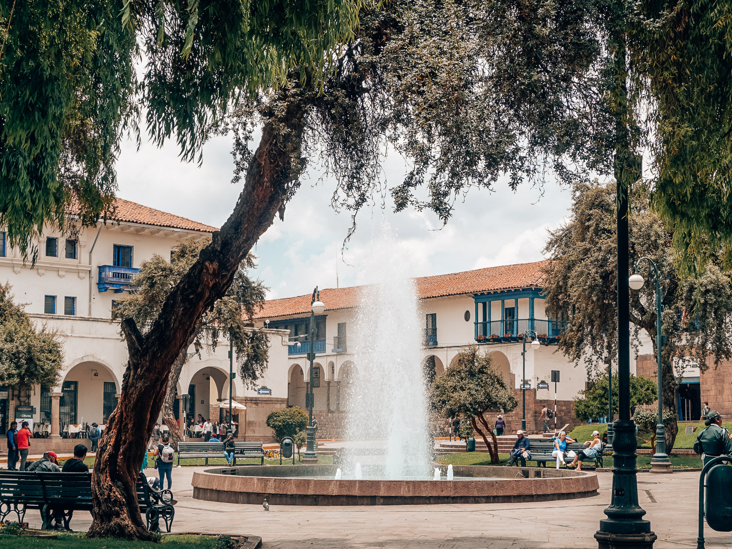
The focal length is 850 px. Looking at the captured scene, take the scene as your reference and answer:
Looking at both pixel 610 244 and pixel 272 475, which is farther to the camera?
pixel 610 244

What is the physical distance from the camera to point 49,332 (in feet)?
119

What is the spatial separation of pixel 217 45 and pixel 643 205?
85.0ft

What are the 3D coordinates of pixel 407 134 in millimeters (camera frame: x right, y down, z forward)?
(504, -1705, 10422)

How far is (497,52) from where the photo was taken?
9.25 meters

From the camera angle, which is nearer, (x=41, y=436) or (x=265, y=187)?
(x=265, y=187)

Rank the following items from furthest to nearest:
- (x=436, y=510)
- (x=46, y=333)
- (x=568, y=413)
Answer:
(x=568, y=413), (x=46, y=333), (x=436, y=510)

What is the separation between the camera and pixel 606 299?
2959 centimetres

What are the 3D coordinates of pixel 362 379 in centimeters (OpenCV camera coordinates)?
(-23, 650, 5286)

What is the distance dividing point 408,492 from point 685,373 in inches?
1413

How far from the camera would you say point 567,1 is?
29.3 feet

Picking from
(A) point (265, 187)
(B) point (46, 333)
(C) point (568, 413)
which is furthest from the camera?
(C) point (568, 413)

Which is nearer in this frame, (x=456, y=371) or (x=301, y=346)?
(x=456, y=371)

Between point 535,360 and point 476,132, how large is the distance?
38.4m

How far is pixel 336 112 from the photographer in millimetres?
10634

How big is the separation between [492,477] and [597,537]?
1085 centimetres

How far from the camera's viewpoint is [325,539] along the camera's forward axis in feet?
35.2

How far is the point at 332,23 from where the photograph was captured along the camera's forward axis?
7198 mm

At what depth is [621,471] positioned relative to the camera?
348 inches

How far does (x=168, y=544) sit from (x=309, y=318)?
2020 inches

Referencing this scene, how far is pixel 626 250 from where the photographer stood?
9298 mm

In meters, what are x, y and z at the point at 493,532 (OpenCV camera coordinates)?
(1.71, 3.46, 11.42)

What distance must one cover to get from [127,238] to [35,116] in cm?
3964
